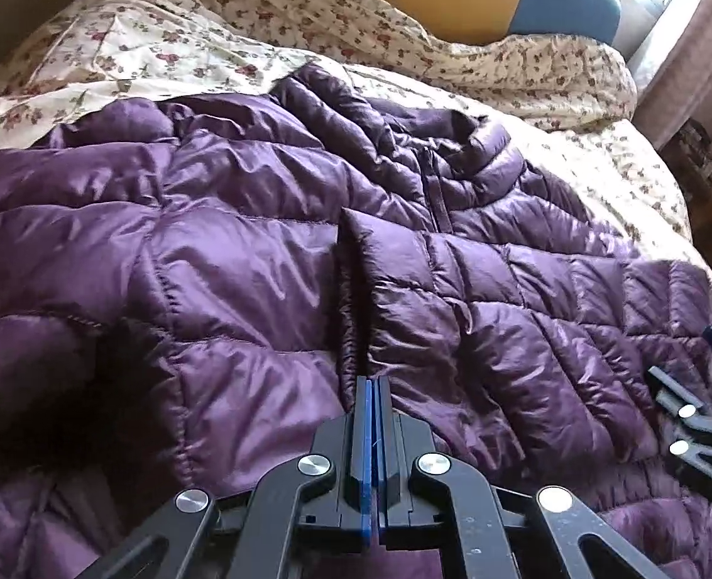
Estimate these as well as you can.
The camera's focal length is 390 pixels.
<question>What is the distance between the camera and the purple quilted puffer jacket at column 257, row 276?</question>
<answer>129 millimetres</answer>
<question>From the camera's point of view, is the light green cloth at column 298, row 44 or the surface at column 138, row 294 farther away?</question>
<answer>The camera can't see the light green cloth from here.</answer>
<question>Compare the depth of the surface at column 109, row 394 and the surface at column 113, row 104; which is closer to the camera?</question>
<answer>the surface at column 109, row 394</answer>
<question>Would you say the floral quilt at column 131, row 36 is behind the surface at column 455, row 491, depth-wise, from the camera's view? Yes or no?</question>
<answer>yes</answer>
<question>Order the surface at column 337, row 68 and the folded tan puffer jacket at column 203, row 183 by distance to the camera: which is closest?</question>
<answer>I don't see the folded tan puffer jacket anywhere in the frame.</answer>
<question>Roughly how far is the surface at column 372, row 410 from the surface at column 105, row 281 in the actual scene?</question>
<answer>82 millimetres</answer>
